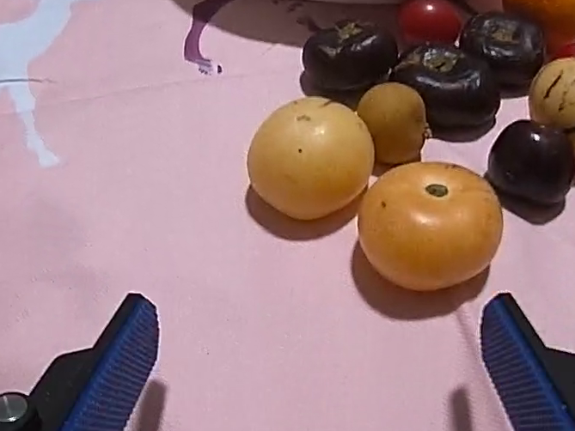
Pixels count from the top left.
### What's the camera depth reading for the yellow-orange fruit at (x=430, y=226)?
14.5cm

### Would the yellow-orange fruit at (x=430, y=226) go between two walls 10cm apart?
yes

